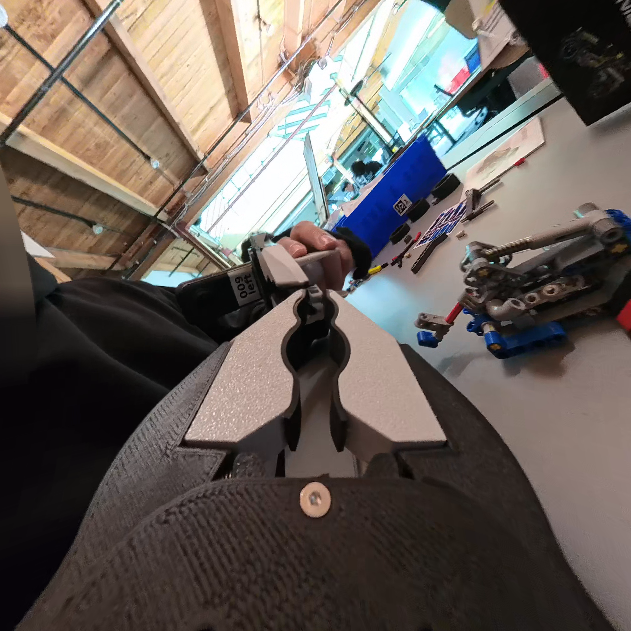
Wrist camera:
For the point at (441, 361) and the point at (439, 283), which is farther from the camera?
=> The point at (439, 283).
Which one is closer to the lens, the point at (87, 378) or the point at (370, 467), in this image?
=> The point at (370, 467).
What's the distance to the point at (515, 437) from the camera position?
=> 11.7 cm.
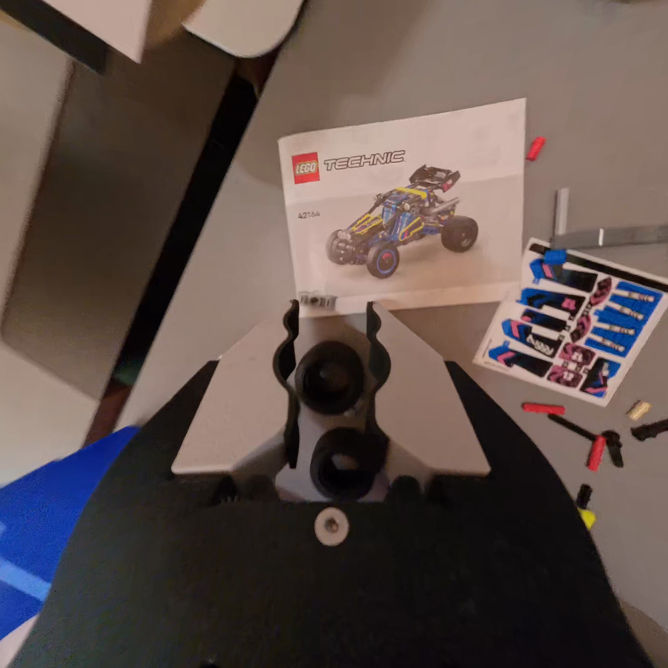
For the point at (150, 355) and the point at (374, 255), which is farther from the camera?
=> The point at (150, 355).
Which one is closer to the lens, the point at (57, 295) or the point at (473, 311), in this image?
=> The point at (473, 311).
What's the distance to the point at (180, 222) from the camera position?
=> 18.3 cm.
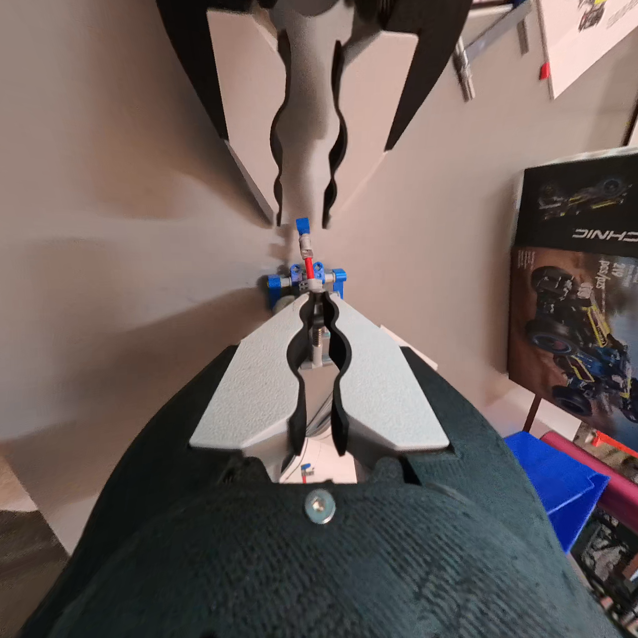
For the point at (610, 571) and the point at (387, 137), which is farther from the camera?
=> The point at (610, 571).
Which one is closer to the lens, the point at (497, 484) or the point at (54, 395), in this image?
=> The point at (497, 484).
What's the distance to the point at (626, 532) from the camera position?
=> 361.9 cm.
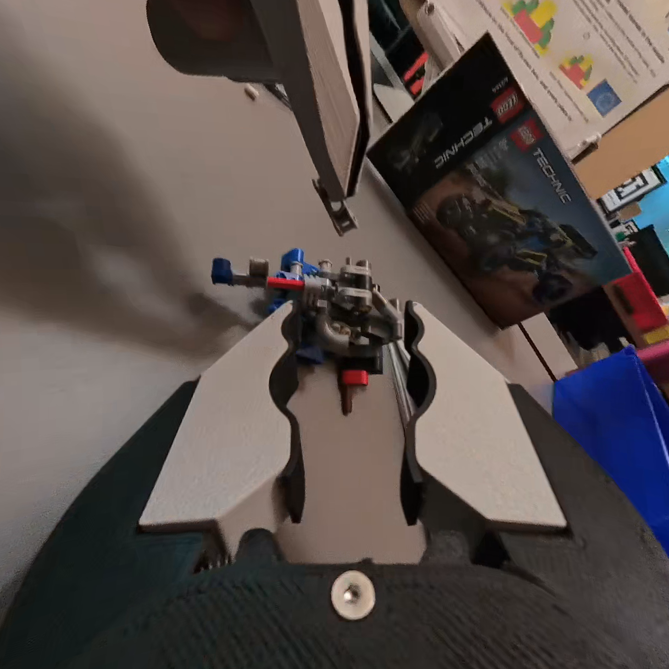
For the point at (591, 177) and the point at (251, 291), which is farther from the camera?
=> The point at (591, 177).
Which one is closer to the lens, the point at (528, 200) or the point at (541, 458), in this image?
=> The point at (541, 458).
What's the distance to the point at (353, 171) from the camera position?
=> 13.7 cm.
